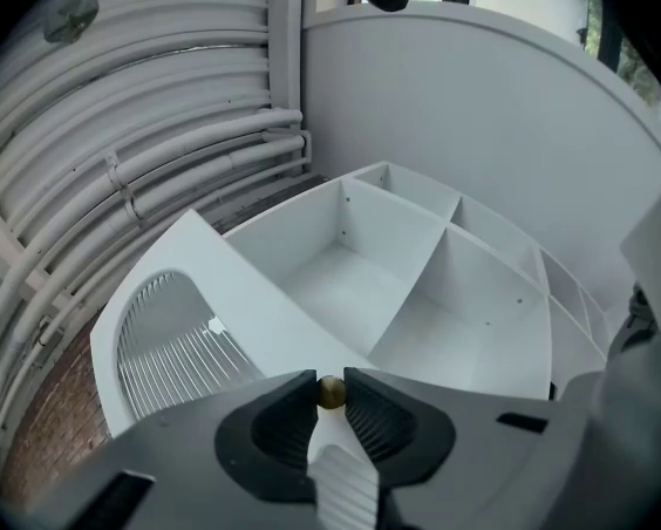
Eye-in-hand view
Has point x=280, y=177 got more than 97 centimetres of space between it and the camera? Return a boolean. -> true
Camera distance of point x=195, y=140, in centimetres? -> 54.7 centimetres
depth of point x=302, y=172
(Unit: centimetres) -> 137.1 centimetres
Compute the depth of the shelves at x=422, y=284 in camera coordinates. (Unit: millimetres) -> 518 millimetres
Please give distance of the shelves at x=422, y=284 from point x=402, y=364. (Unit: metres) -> 0.251 metres
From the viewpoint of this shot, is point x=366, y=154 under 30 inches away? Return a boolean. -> false
